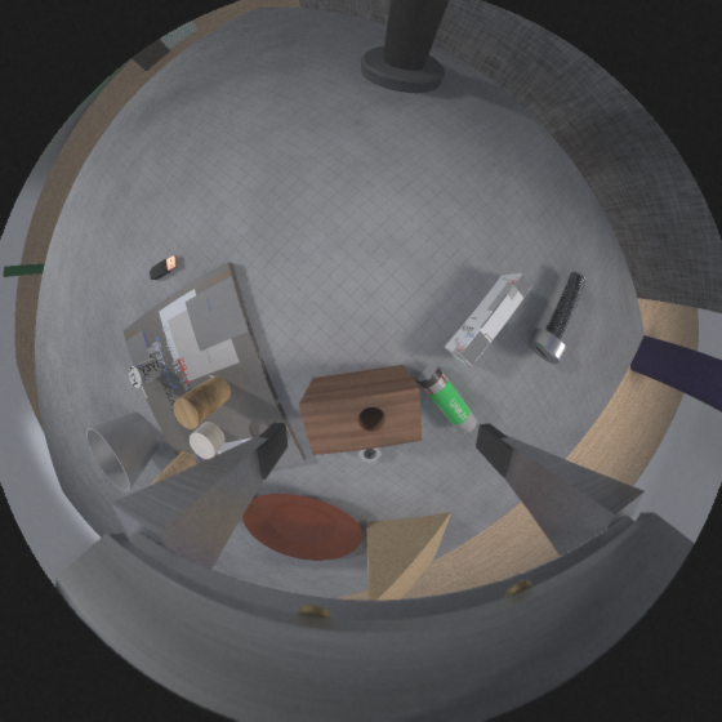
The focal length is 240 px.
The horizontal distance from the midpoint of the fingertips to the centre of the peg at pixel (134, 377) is 229 millimetres.
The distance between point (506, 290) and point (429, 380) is 95 millimetres.
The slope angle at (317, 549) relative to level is 21°.
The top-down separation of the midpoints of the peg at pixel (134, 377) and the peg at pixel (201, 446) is 96 millimetres.
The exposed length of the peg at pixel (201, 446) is 23 millimetres.
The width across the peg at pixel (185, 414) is 25 millimetres.
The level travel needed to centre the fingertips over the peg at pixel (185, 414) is 141 millimetres.
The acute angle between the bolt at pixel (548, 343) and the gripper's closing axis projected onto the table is 58°.
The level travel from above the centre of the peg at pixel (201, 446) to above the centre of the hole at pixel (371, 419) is 166 millimetres.
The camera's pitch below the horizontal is 76°.
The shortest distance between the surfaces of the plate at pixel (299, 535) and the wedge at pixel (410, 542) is 5 millimetres.
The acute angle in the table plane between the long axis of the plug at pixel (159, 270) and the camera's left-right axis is 11°.
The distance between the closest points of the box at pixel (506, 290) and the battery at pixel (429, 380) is 16 millimetres.
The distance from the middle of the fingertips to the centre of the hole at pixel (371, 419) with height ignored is 7 millimetres.
